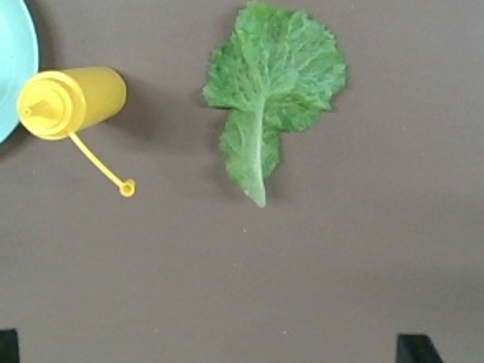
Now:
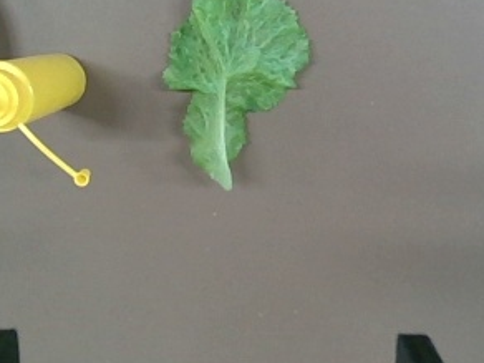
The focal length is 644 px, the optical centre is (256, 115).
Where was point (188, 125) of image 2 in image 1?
[224, 141]
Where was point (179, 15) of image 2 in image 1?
[221, 35]
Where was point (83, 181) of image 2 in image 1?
[128, 191]
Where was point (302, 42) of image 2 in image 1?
[339, 66]
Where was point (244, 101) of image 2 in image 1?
[280, 121]
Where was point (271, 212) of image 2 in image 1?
[300, 231]
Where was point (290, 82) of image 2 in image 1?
[326, 104]
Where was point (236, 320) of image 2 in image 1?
[260, 336]
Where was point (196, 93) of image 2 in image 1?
[234, 111]
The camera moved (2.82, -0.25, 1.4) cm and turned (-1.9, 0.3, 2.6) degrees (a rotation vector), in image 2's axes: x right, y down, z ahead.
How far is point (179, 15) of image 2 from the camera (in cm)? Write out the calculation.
In image 1: (221, 35)
Lens distortion: small
With the camera's turn undone = (221, 35) rotated by (1.9, -0.3, -2.6) degrees = (213, 15)
Parallax in x = 213 - 179 = 34 px
Pixels from centre = 213 - 256 = -43 px
Depth = (focal length × move right - pixels from centre × move ahead) / parallax = (644 × 2.82 - (-43) × 1.4) / 34 = (1816.08 - (-60.2)) / 34 = 1876.28 / 34 = 55.2 cm
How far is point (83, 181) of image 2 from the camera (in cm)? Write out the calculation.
In image 1: (128, 191)
Lens distortion: small
With the camera's turn undone = (128, 191) rotated by (1.9, -0.3, -2.6) degrees = (128, 175)
Parallax in x = 128 - 83 = 45 px
Pixels from centre = 128 - 256 = -128 px
Depth = (focal length × move right - pixels from centre × move ahead) / parallax = (644 × 2.82 - (-128) × 1.4) / 45 = (1816.08 - (-179.2)) / 45 = 1995.28 / 45 = 44.3 cm
